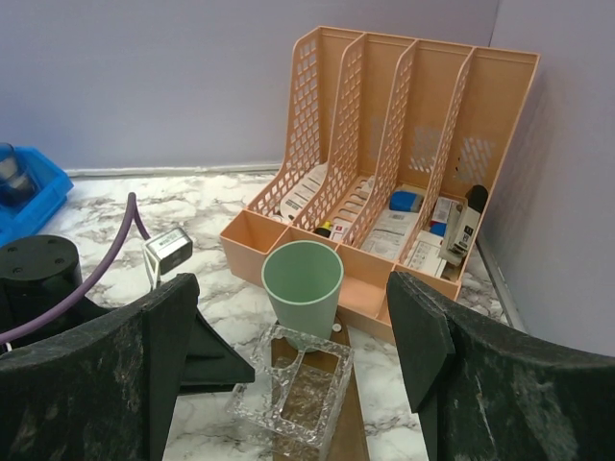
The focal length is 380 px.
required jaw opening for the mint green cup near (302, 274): 8.4 cm
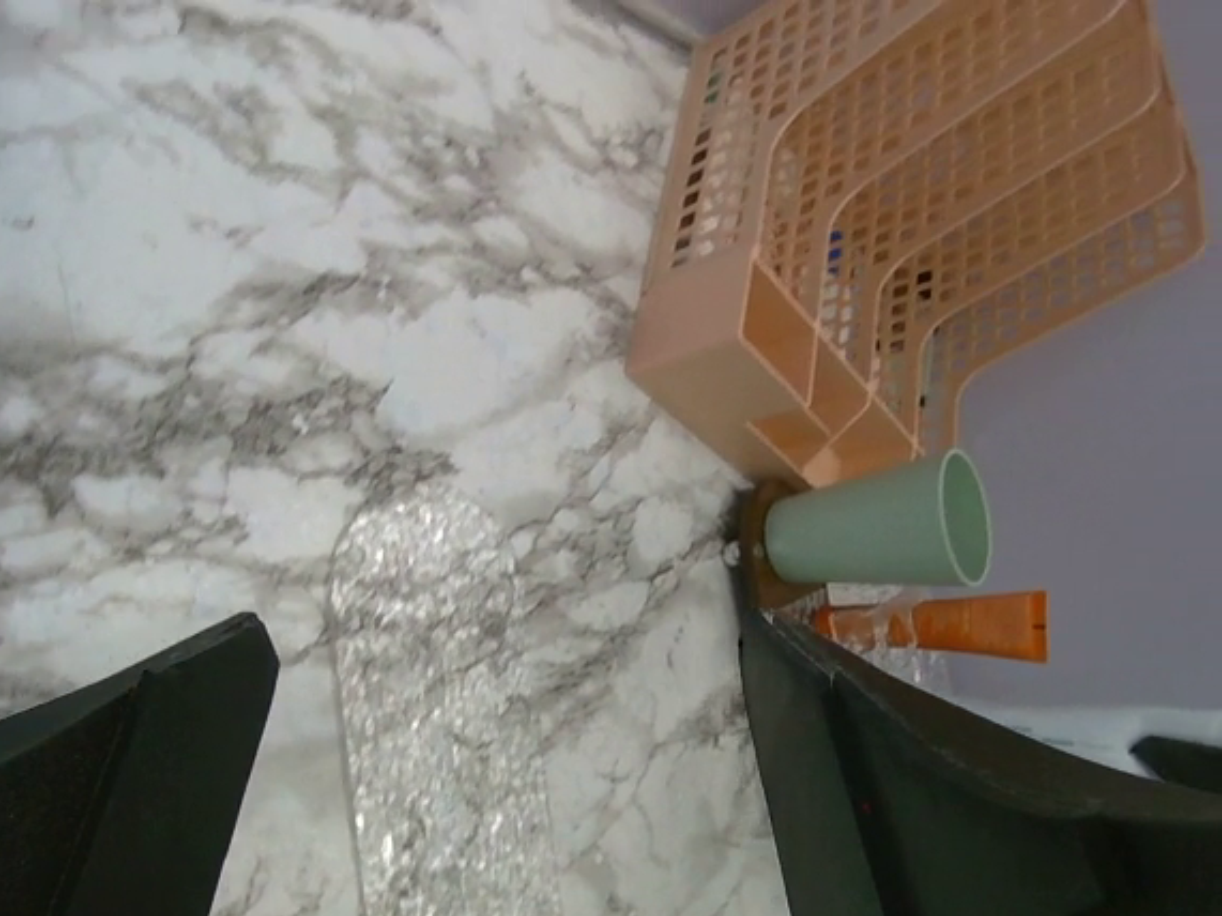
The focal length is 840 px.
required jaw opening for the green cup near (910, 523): 7.0 cm
